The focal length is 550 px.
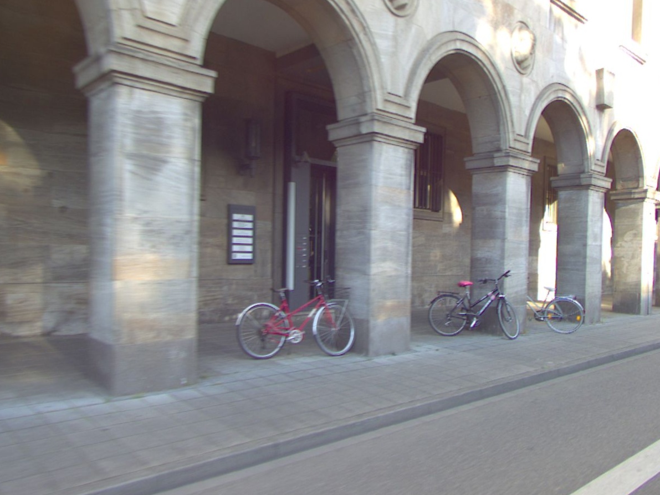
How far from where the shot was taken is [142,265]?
17.3ft

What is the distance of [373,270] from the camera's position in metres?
7.66

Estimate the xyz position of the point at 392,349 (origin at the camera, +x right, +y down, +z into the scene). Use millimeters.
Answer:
(887, 1412, 7940)

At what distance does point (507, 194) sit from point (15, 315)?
8.32m

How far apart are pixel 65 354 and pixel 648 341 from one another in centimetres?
965

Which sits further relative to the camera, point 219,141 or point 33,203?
point 219,141

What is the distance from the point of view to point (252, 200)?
1039 cm

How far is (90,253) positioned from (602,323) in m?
10.8

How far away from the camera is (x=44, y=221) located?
7827 mm

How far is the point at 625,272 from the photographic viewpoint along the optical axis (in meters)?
15.6

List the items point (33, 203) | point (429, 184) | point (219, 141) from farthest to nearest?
point (429, 184), point (219, 141), point (33, 203)

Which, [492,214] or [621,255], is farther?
[621,255]

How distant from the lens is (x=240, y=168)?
33.5 feet

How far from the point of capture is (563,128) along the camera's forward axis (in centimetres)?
1285

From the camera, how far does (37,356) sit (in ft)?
20.9

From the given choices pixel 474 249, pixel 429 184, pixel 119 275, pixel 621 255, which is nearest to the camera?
pixel 119 275

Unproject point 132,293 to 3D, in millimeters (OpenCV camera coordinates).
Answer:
(-1928, 432, 5233)

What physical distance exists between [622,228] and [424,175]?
6010mm

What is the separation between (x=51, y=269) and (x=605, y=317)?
1207 cm

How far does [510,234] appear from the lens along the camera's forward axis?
10.3 metres

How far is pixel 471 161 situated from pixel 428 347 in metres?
3.95

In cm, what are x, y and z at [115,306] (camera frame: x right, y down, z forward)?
(-205, 54, 511)

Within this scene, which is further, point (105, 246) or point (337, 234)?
point (337, 234)
